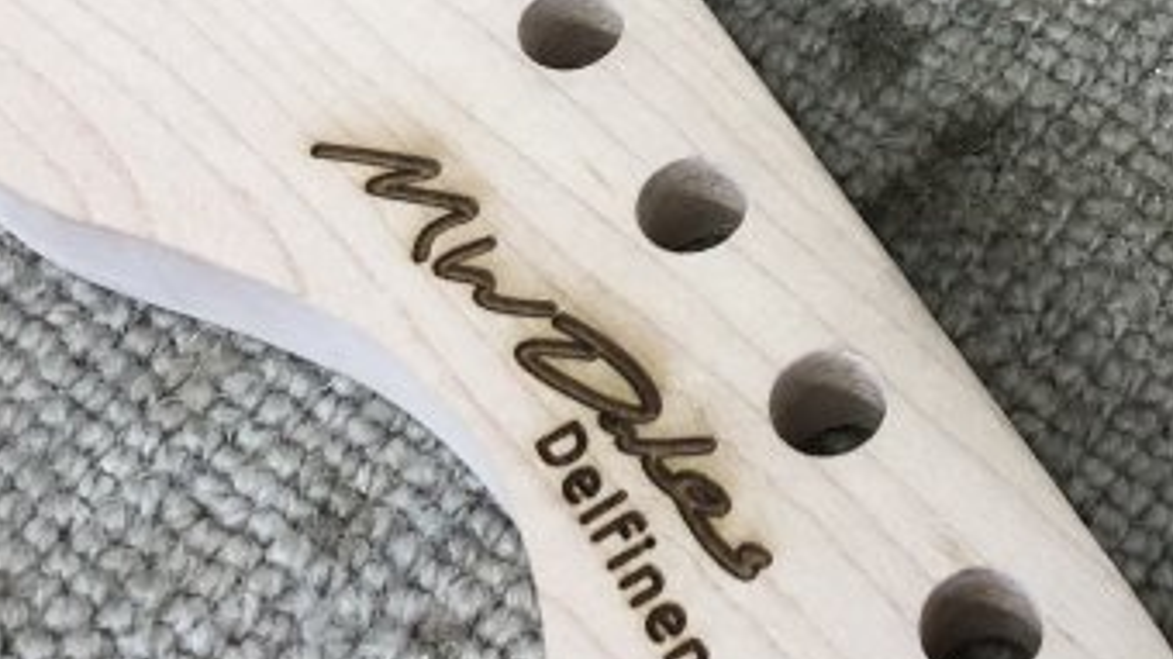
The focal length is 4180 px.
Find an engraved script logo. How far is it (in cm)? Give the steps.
Position in the image: (584, 388)
Opposite edges: (370, 146), (708, 657)
Apparent size = sqrt((708 - 370)^2 + (657 - 146)^2) = 613 px
Physical size: about 5.5 cm
Depth = focal length * physical size / apparent size = 4180 * 5.5 / 613 = 37.5 cm
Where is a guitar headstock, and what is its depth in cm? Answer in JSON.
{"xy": [536, 274], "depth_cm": 38.7}
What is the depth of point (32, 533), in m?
0.396
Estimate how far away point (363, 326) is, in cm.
38.7
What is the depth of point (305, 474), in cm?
39.7
